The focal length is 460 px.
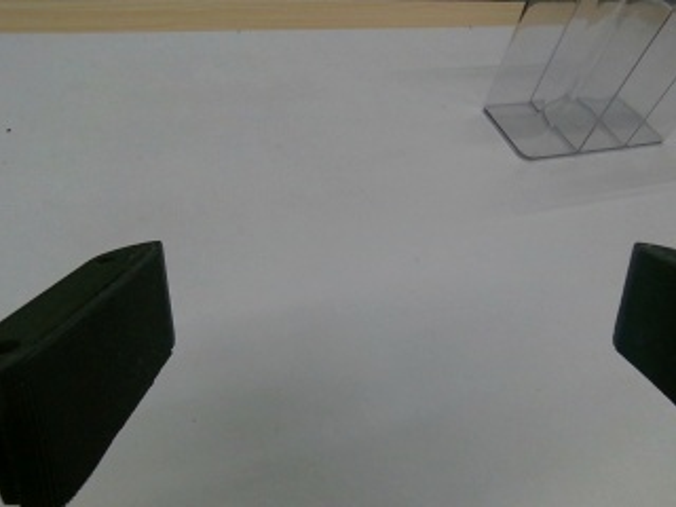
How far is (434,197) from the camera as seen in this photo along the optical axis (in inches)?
10.09

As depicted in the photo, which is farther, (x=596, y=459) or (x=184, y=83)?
(x=184, y=83)

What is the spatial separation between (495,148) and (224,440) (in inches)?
9.10

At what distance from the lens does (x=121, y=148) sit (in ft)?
0.828

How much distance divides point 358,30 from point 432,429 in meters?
0.313

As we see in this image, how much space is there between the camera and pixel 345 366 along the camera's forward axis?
18.9cm

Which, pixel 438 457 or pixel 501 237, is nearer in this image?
pixel 438 457

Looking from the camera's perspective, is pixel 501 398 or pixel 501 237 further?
pixel 501 237

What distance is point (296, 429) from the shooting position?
6.75 inches

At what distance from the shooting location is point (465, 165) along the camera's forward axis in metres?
0.276

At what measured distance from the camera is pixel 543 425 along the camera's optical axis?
0.181 meters

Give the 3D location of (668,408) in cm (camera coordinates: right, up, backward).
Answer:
(14.4, -6.8, -19.1)

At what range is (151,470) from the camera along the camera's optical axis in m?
0.159

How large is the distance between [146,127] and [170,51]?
0.083 m

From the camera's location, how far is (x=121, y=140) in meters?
0.256

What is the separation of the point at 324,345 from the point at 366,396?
0.028 meters

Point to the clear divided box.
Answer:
(613,81)

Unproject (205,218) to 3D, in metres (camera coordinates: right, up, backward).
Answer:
(-0.064, 0.017, -0.229)
